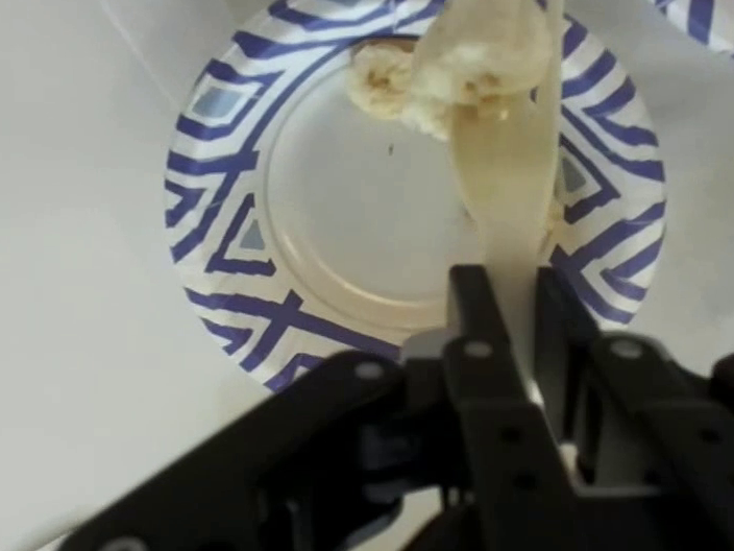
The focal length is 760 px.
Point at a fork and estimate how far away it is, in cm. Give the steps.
Location: (507, 151)
Opposite edges: (455, 168), (557, 172)
Size in the image = √((557 − 455)² + (172 − 168)²) = 102 px
True size ≈ 2.3 cm
Depth = focal length × true size ÷ size in the image = 760 × 2.3 ÷ 102 = 17.1 cm
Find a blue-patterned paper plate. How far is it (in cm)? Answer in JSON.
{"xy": [321, 232], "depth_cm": 26.7}
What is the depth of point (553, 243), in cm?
25.9
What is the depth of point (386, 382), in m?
0.118
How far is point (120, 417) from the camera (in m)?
0.313
